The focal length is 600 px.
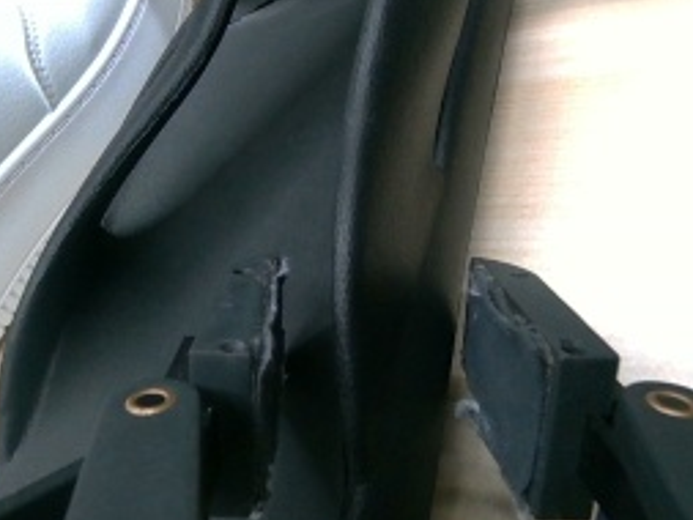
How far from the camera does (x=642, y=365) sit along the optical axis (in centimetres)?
10.8

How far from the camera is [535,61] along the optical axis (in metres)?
0.159

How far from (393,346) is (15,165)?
0.492 feet

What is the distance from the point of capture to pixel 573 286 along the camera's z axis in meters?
0.121

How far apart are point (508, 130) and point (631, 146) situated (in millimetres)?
29

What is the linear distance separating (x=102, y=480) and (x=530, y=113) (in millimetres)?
131

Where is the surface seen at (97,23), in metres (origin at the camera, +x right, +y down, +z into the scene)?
(-0.087, -0.082, 0.203)

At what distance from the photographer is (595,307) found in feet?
0.383

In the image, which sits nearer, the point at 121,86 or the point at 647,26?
the point at 647,26

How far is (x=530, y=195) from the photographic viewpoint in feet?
0.450

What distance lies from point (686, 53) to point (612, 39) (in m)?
0.018

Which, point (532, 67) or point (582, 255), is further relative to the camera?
point (532, 67)

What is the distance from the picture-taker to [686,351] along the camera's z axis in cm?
10.6

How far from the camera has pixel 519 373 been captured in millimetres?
75

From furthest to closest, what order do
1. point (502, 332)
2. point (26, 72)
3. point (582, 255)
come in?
1. point (26, 72)
2. point (582, 255)
3. point (502, 332)

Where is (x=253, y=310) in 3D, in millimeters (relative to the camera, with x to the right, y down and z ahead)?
(-13, 7, 80)

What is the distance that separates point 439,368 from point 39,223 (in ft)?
0.498

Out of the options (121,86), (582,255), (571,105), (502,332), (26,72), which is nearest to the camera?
(502,332)

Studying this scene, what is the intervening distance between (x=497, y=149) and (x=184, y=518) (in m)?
0.121

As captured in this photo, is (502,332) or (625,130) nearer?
(502,332)

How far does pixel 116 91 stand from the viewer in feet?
0.674

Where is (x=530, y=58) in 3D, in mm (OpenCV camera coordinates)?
(49, -54, 161)

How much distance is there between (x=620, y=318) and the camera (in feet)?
0.374
